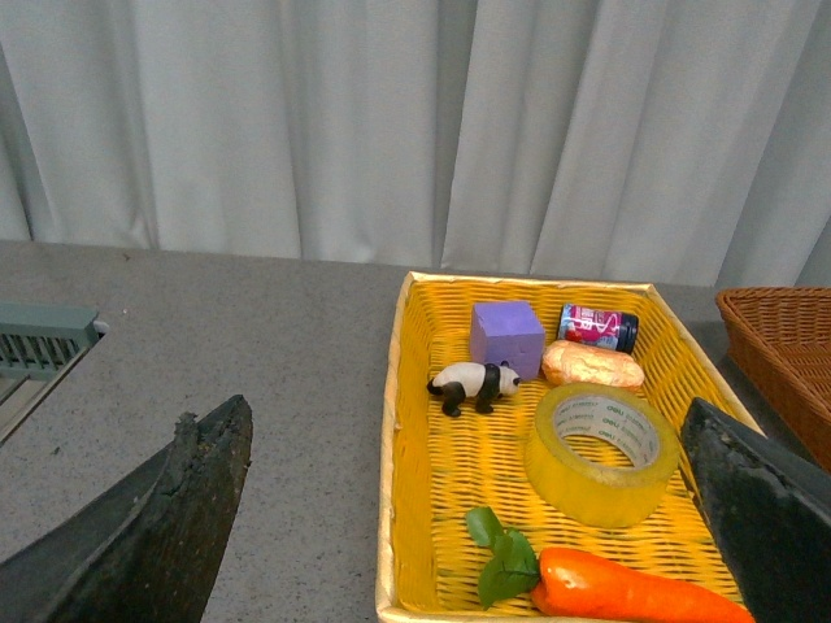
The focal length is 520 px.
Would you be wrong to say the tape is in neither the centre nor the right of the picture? yes
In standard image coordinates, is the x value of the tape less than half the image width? no
